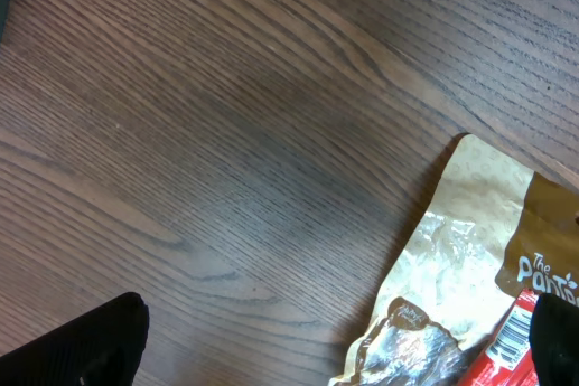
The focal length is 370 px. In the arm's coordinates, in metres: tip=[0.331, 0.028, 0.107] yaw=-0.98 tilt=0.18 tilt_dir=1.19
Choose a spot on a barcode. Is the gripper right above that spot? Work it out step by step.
Barcode: at (507, 350)
Going straight down, the gripper lands at: (354, 183)
Error right in the picture ≈ 0.082 m
Error up in the picture ≈ -0.075 m
Picture right, in the arm's axes = (cos(yaw), sin(yaw)) = (cos(-0.98), sin(-0.98)) = (0.557, -0.830)
Picture up, in the arm's axes = (-sin(yaw), cos(yaw)) = (0.830, 0.557)
Move = error right × picture right + error up × picture up = 0.082 × (0.557, -0.830) + (-0.075) × (0.830, 0.557) = (-0.017, -0.110) m
Target = tip + move = (0.331, 0.028) + (-0.017, -0.110) = (0.314, -0.082) m
Length of the move = √((-0.017)² + (-0.110)²) = 0.111 m
Lined up (within 0.02 m)? 0.111 ≥ 0.02, so no
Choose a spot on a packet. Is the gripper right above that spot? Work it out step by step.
Packet: at (513, 235)
Going straight down, the gripper lands at: (354, 183)
Error right in the picture ≈ 0.085 m
Error up in the picture ≈ -0.021 m
Picture right, in the arm's axes = (cos(yaw), sin(yaw)) = (cos(-0.98), sin(-0.98)) = (0.557, -0.830)
Picture up, in the arm's axes = (-sin(yaw), cos(yaw)) = (0.830, 0.557)
Move = error right × picture right + error up × picture up = 0.085 × (0.557, -0.830) + (-0.021) × (0.830, 0.557) = (0.030, -0.082) m
Target = tip + move = (0.331, 0.028) + (0.030, -0.082) = (0.361, -0.054) m
Length of the move = √(0.030² + (-0.082)²) = 0.087 m
Lined up (within 0.02 m)? 0.087 ≥ 0.02, so no
